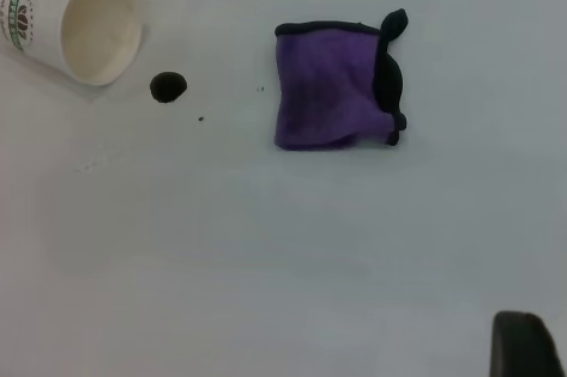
From the viewpoint of this photo, the stain located at column 167, row 85 is 23.7 inches away.
The camera depth at the cup is 23.0 inches.
The physical width of the stain located at column 167, row 85 comes out to 1.1 inches.
